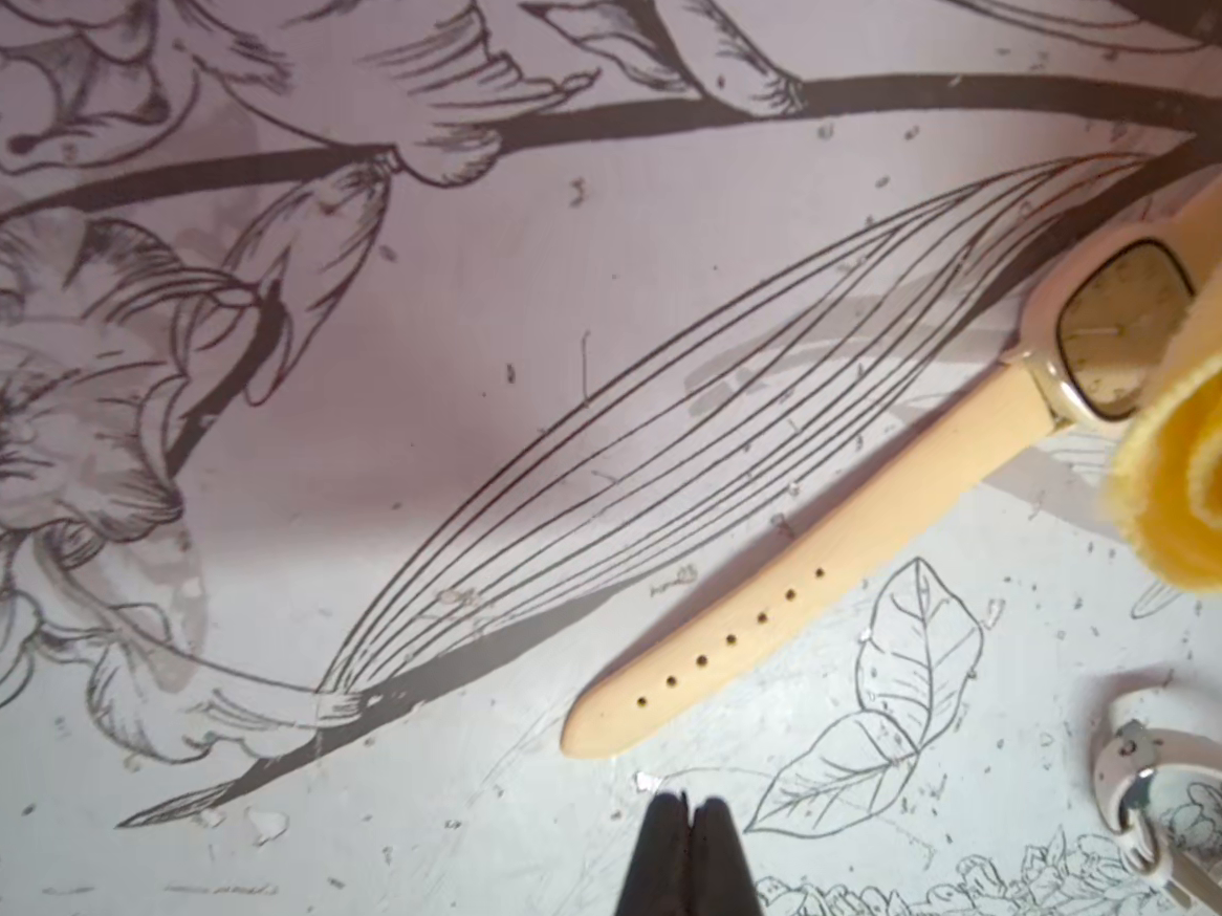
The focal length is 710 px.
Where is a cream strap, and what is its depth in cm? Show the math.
Position in the image: (1001, 417)
Endpoints: (572, 756), (1039, 388)
Apparent size = sqrt((1039 - 572)**2 + (756 - 388)**2) = 595 px
Physical size ~ 11.5 cm
Distance from the camera = focal length * physical size / apparent size = 710 * 11.5 / 595 = 13.7 cm
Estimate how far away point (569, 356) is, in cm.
12.3
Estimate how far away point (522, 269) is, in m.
0.12
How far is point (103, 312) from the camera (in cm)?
10.9
